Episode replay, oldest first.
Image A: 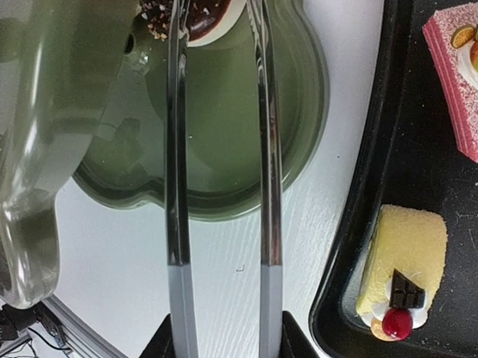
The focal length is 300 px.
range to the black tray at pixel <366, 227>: 15.9 cm
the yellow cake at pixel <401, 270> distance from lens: 11.1 cm
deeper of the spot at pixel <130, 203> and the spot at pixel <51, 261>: The spot at pixel <130, 203>
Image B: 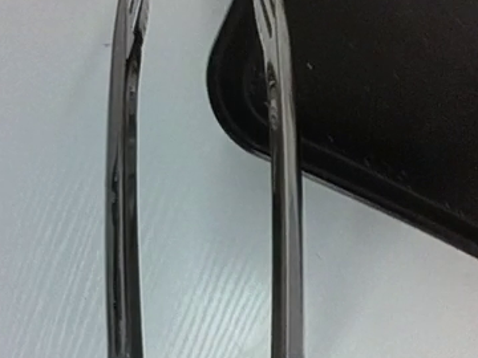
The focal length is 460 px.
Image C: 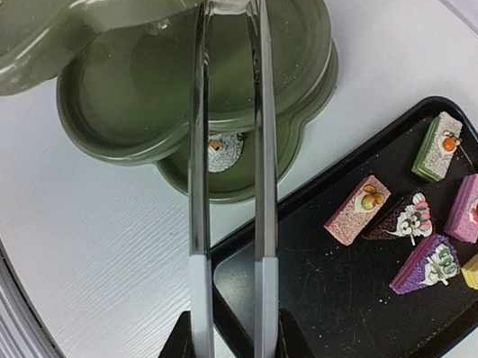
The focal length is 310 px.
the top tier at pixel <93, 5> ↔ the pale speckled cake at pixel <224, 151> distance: 22.9 cm
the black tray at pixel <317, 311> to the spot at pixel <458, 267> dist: 15.2 cm
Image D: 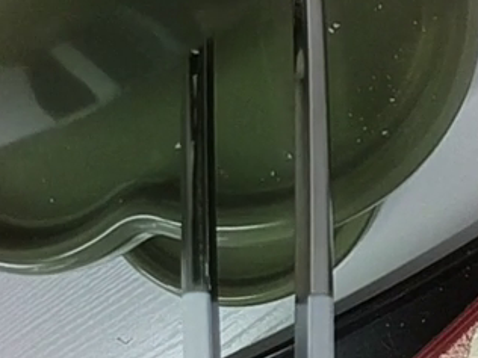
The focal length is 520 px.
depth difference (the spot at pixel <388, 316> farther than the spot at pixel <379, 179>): 13.0 cm
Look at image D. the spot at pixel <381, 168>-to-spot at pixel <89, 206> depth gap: 2.8 cm
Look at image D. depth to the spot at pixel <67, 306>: 30.2 cm
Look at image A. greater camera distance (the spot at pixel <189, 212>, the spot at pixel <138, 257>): The spot at pixel <138, 257>
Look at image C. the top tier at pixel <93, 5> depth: 8.0 cm
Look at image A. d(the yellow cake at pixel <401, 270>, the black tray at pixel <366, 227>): 5.0 cm
